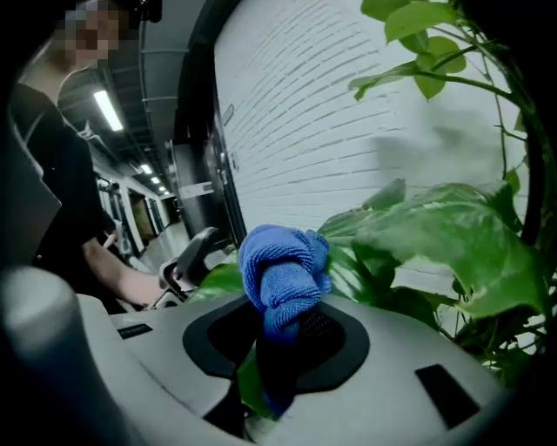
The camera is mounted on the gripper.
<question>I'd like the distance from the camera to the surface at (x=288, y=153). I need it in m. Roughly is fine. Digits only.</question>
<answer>0.7</answer>
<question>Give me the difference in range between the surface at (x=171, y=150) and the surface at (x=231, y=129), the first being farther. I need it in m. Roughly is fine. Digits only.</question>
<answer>1.2</answer>
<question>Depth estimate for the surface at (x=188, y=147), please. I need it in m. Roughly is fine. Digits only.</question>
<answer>2.5</answer>
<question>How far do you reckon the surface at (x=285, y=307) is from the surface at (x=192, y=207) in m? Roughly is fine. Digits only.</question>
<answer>3.4</answer>
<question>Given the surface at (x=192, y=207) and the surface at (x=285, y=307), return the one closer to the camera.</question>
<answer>surface at (x=285, y=307)</answer>
